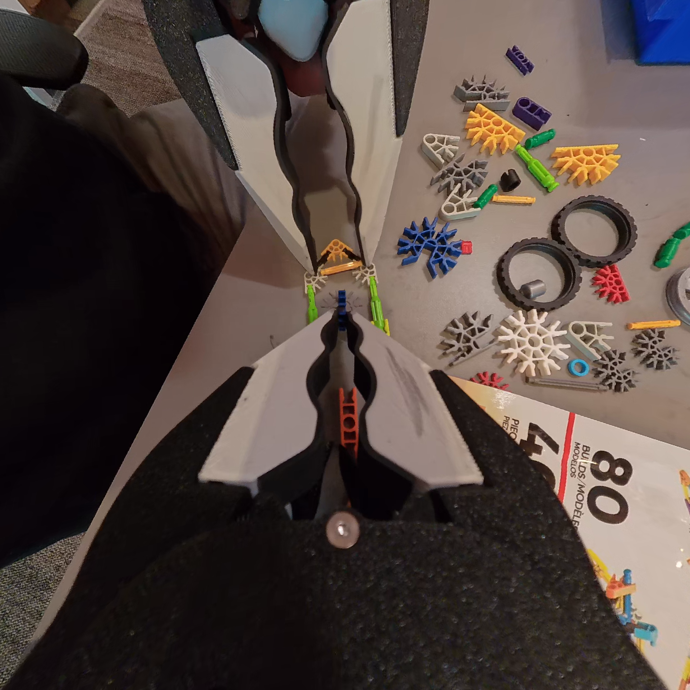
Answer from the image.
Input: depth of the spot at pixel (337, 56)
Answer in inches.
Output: 4.2in from the camera.
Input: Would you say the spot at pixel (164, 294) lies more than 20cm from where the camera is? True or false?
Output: True.
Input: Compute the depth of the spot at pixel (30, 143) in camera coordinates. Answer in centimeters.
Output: Its depth is about 16.7cm.
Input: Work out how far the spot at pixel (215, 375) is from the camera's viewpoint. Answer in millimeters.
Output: The spot at pixel (215, 375) sits about 172mm away.
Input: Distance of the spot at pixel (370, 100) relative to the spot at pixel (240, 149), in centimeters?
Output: About 5.8cm.
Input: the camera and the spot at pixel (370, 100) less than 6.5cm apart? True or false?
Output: False.
